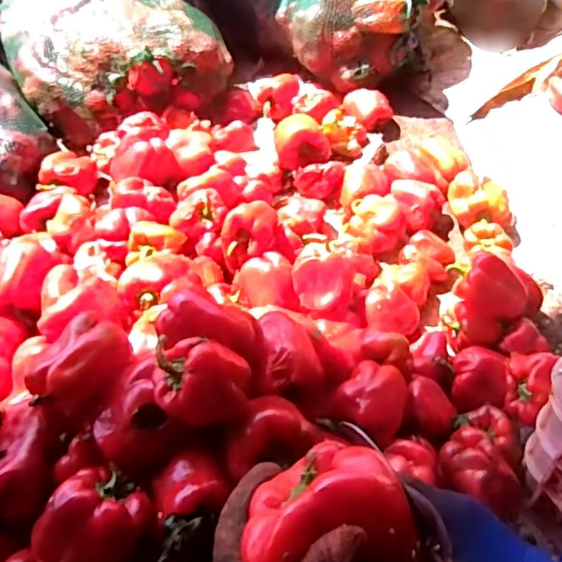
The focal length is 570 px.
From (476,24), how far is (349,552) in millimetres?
1664

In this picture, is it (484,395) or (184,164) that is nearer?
(484,395)

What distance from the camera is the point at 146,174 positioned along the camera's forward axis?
41.05 inches

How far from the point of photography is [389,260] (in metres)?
1.039

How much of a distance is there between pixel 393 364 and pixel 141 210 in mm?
476

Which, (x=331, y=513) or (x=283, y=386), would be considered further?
(x=283, y=386)

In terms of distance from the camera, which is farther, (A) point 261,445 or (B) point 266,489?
(A) point 261,445

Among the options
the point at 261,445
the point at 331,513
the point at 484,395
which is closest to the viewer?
the point at 331,513

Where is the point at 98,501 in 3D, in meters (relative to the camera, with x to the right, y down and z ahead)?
(-0.168, 0.209, 0.584)

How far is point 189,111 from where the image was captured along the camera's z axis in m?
1.238

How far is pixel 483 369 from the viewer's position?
0.772 metres

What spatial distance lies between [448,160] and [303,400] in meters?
0.609

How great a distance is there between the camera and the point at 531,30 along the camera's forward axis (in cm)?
155.3

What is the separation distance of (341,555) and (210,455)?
1.208 ft

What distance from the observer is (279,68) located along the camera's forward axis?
145.7cm

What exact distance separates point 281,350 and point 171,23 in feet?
2.841

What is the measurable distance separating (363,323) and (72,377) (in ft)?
1.308

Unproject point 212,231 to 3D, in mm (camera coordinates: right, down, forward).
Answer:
(-104, -81, 933)

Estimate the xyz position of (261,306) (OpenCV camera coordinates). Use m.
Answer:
(-0.024, 0.035, 0.842)

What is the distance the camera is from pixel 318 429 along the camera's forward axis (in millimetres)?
679

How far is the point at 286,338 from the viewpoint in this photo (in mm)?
690

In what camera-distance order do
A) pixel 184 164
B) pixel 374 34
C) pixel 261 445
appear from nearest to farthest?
pixel 261 445 → pixel 184 164 → pixel 374 34

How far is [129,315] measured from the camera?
0.781 meters
